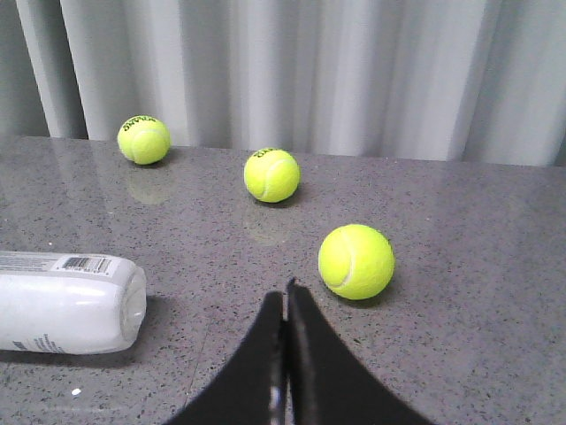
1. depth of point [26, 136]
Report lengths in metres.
0.690
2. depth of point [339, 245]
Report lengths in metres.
0.377
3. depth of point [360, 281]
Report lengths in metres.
0.367
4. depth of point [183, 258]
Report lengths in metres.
0.440
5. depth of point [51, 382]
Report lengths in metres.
0.317
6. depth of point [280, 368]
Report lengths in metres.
0.082
